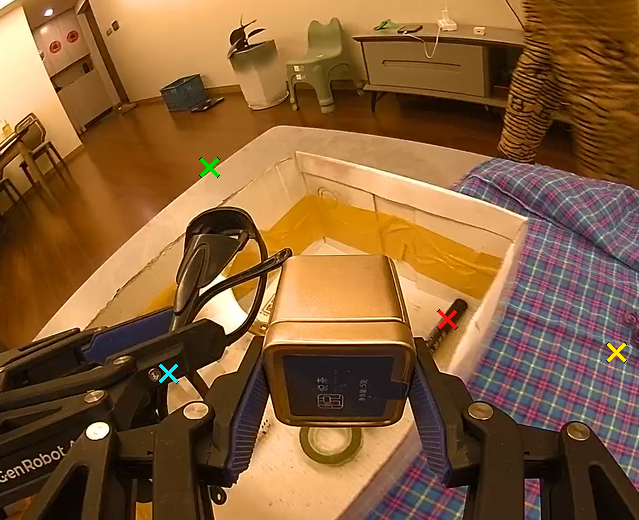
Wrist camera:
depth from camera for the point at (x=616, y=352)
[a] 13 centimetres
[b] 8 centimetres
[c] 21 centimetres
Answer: c
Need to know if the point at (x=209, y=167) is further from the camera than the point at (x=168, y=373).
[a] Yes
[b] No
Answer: a
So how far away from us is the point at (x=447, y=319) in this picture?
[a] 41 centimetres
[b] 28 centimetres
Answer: b
